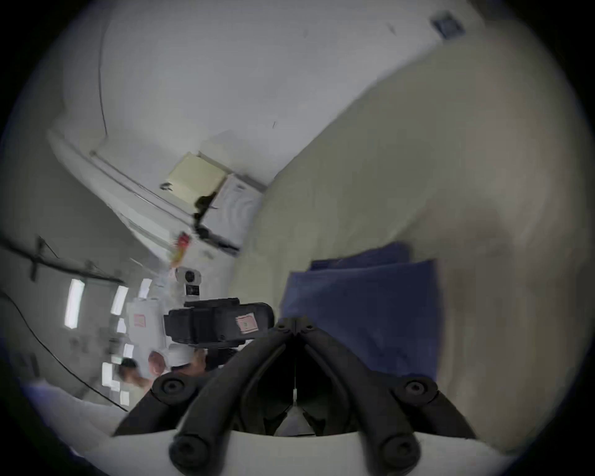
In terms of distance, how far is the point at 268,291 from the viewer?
1.496 feet

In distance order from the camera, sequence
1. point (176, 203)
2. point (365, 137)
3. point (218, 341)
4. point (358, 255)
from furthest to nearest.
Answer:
point (176, 203), point (365, 137), point (358, 255), point (218, 341)

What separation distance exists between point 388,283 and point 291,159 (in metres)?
1.324

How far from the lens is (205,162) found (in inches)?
55.56

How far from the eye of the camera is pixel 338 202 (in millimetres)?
350

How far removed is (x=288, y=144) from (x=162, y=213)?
6.070 ft

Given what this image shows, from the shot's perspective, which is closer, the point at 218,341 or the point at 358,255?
the point at 218,341

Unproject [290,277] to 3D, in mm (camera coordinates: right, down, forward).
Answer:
(-15, 85, 373)

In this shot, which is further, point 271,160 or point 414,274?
point 271,160

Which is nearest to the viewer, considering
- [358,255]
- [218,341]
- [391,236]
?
[218,341]

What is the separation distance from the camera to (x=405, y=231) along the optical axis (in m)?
0.181

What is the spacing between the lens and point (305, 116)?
37.52 inches

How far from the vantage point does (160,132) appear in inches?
47.64

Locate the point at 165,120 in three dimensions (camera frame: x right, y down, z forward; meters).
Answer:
(-1.236, -1.098, 1.084)

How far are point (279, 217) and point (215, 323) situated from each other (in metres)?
0.578

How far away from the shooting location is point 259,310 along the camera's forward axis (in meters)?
0.149

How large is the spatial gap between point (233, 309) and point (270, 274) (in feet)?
1.169

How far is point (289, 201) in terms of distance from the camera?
26.72 inches

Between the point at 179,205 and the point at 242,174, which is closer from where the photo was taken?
the point at 242,174

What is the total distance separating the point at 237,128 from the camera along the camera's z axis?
1133 mm

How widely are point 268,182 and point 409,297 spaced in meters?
1.625

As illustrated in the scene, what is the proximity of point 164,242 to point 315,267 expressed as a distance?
9.925 feet

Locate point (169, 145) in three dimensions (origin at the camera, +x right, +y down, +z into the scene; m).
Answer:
(-1.345, -0.977, 1.369)
